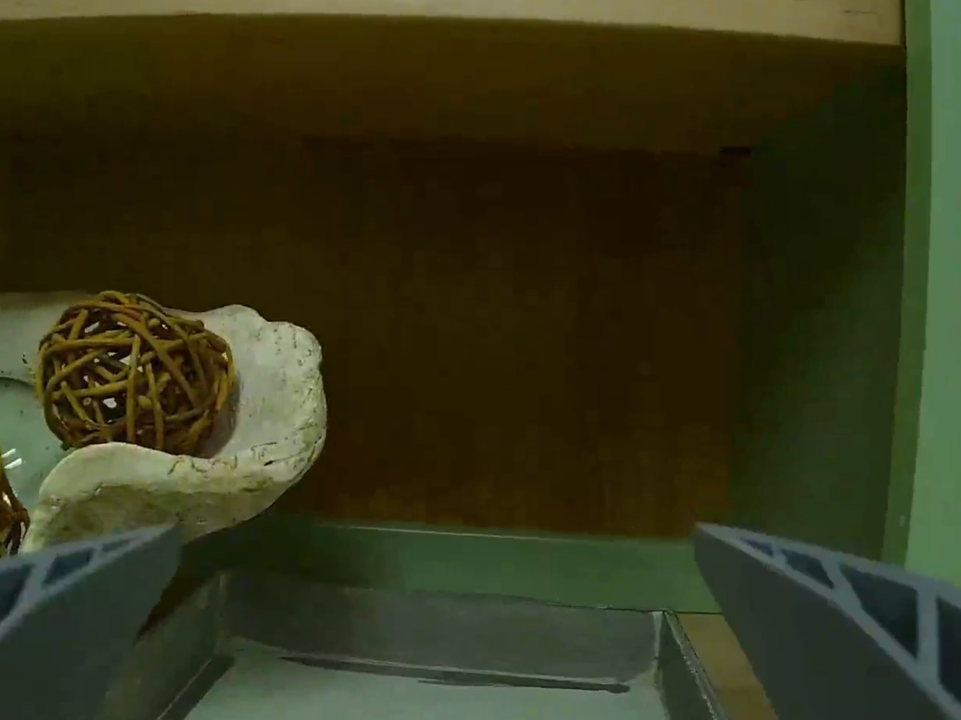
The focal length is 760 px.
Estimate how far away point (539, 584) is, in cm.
55.7
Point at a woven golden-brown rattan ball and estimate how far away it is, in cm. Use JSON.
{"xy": [138, 372], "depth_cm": 31.0}
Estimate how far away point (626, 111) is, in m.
0.439
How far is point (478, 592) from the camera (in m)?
0.559
